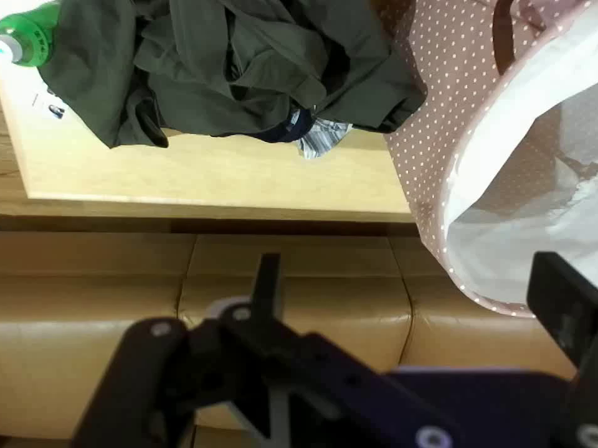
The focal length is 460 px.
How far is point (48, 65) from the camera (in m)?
0.65
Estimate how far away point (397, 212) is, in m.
0.97
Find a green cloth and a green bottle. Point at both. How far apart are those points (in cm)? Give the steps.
Green cloth: pixel (205, 67), depth ≈ 59.7 cm
Green bottle: pixel (23, 30), depth ≈ 58.6 cm
Gap across the image ≈ 23.5 cm
Depth gap = 59.7 - 58.6 = 1.1 cm
Straight-line distance = √(gap across the image² + depth gap²) = √(23.5² + 1.1²) = 23.5 cm
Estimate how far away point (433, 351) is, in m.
1.24
